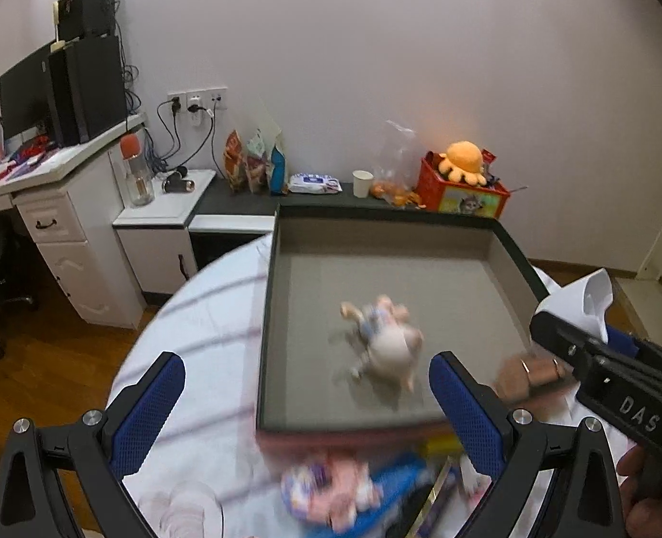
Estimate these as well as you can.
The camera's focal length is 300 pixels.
**Question:** Pixel (395, 246) vs pixel (328, 194), which is nearer the lens?
**Answer:** Pixel (395, 246).

**Question:** Camera-to-pixel (204, 433) range, in meters?
**Answer:** 0.178 m.

**Question:** So how far away from us is pixel (472, 93) in this picture, in meters?
**Answer:** 0.913 m.

